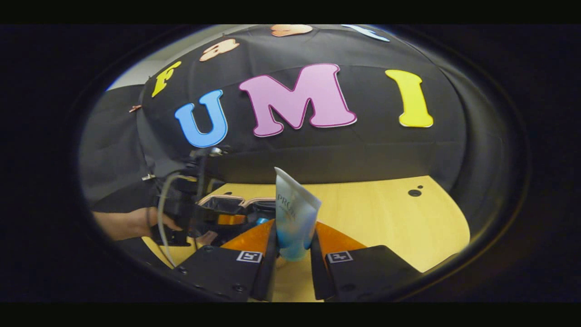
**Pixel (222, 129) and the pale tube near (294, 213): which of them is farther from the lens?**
Pixel (222, 129), by depth.

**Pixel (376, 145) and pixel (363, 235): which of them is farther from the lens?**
Pixel (376, 145), by depth.

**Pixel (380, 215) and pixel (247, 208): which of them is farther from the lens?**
Pixel (247, 208), by depth.

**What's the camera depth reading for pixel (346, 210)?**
That's 42.3 cm.

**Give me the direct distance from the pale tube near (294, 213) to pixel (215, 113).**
61.8 cm or so.

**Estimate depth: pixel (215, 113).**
48.2 cm or so.

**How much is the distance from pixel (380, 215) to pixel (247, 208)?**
It comes to 46.7 cm.

